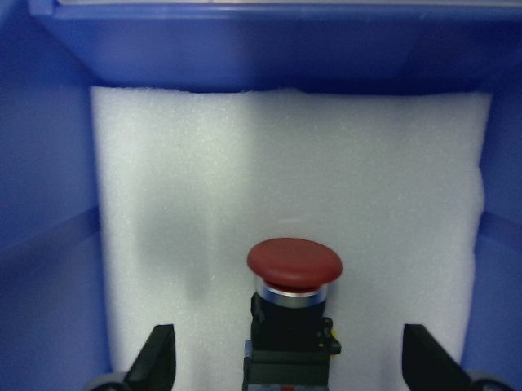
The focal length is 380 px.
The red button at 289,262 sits 3.5 centimeters from the gripper's fingertips.
